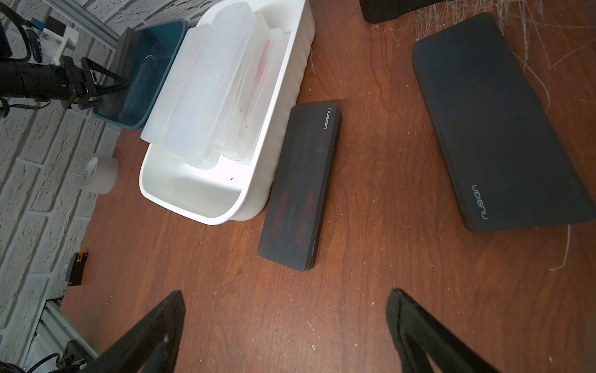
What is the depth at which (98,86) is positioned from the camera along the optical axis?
17.74 inches

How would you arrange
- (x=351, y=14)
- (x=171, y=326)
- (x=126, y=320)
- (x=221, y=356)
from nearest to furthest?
(x=171, y=326), (x=221, y=356), (x=351, y=14), (x=126, y=320)

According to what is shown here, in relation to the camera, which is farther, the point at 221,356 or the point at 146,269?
the point at 146,269

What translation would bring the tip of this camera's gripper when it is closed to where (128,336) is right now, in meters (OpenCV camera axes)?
(-0.052, -0.004, -0.027)

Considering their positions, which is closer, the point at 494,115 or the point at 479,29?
the point at 494,115

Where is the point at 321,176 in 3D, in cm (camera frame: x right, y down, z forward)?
(3.9, -0.8, 24.4)

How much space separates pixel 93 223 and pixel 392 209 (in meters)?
0.70

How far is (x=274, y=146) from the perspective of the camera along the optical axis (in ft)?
0.88

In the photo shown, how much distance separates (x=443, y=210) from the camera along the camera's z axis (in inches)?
7.78

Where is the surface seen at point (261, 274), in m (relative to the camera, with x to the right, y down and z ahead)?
(-0.034, 0.112, 0.273)

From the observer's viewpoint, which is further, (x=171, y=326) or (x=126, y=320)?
(x=126, y=320)

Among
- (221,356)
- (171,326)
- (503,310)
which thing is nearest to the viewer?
(171,326)

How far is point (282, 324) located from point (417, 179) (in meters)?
0.21

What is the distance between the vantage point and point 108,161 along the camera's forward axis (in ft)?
1.80

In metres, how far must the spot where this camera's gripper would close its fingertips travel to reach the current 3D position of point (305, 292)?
0.16

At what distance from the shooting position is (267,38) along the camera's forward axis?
1.026ft

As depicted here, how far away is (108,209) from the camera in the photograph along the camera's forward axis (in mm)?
526

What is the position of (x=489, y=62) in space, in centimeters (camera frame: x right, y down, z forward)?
(18.2, -10.1, 18.7)

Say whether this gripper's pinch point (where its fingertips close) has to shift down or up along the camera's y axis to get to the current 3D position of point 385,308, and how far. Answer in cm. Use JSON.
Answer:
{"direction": "down", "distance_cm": 6.1}

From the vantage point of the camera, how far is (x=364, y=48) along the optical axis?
28.3 cm

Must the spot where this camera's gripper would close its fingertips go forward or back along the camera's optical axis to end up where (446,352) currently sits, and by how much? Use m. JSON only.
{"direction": "back", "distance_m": 0.028}

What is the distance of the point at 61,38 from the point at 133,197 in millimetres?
333

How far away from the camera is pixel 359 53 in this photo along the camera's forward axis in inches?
11.22

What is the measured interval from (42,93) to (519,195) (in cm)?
67.9

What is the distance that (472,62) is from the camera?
194mm

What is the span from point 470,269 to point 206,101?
32.8 centimetres

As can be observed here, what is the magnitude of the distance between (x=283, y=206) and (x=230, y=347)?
0.602 feet
